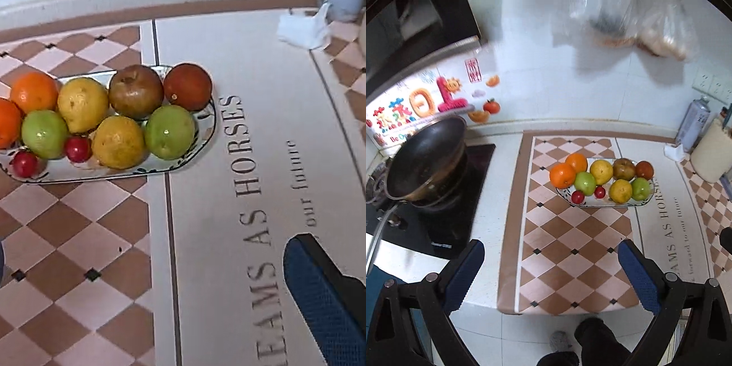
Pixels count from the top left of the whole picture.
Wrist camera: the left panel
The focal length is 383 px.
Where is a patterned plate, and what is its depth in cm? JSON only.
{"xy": [209, 125], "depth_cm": 43.1}
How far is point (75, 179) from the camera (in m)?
0.41
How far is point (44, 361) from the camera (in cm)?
32.4
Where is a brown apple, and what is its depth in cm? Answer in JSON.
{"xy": [138, 91], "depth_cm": 42.6}
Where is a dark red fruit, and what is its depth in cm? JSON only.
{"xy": [188, 87], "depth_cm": 41.7}
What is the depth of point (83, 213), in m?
0.42
